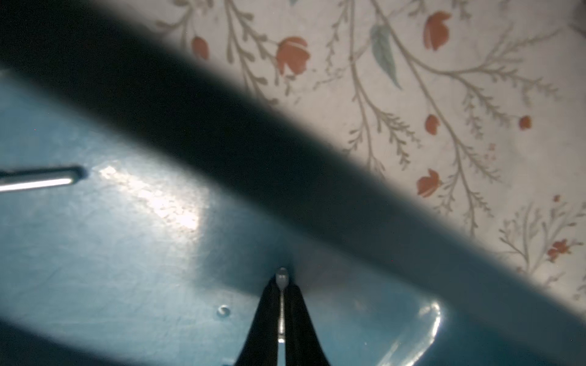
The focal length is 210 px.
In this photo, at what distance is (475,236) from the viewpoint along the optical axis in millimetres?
105

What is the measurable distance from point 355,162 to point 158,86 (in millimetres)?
77

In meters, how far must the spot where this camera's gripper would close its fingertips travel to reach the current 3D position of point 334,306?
0.028

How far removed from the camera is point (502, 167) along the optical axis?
0.094 m

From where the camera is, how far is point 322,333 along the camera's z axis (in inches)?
4.28

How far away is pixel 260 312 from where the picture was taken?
0.245ft

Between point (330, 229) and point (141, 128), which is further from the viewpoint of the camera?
point (330, 229)

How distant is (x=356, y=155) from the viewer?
8.4 cm

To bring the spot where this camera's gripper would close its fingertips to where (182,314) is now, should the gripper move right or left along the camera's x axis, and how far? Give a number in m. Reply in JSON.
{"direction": "left", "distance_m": 0.048}

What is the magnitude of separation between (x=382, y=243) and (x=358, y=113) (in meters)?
0.059

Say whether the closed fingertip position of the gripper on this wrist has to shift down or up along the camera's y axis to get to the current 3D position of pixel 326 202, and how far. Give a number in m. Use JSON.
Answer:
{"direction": "up", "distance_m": 0.041}

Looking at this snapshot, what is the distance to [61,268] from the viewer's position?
0.081 m

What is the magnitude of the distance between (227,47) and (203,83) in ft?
0.045

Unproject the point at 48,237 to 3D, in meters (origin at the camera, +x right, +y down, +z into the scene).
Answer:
(-0.089, 0.020, 0.077)

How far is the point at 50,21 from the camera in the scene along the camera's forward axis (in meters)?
0.061

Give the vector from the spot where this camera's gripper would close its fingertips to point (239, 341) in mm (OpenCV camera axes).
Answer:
(-23, 24, 7)

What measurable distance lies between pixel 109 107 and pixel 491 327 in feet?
0.729

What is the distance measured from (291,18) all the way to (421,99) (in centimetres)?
5.7

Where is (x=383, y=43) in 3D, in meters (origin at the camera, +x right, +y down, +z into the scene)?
(0.035, -0.046, 0.074)

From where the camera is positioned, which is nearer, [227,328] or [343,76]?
[343,76]

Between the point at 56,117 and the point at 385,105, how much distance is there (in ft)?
0.379

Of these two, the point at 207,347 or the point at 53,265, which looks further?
the point at 207,347

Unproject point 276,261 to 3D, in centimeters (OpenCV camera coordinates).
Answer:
(-0.4, 3.5, 9.3)

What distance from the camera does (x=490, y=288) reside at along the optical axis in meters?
0.116

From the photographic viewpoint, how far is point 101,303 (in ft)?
0.285
